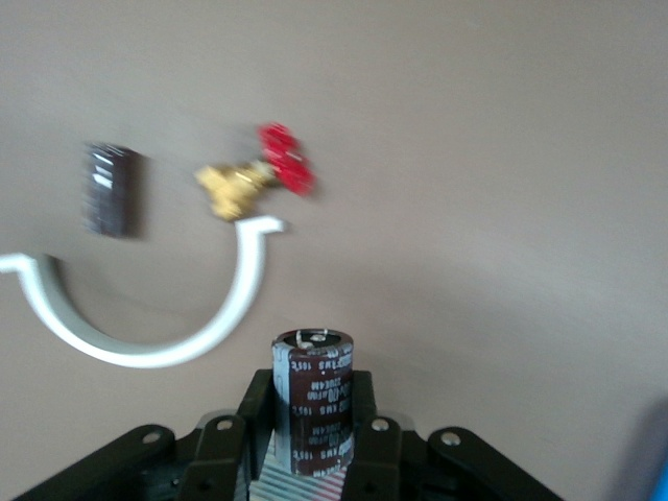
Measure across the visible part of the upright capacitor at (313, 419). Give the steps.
Physical size ~ 5.3 cm
Opposite edges: (312, 329), (314, 476)
Apparent size = sqrt((314 - 312)**2 + (476 - 329)**2) = 147 px
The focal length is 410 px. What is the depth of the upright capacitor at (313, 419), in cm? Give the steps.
Distance = focal length * physical size / apparent size = 410 * 5.3 / 147 = 14.8 cm
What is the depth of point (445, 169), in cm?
30.8
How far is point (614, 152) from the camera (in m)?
0.314
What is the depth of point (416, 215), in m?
0.310
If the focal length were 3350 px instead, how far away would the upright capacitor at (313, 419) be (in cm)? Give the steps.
Distance = focal length * physical size / apparent size = 3350 * 5.3 / 147 = 120.8 cm
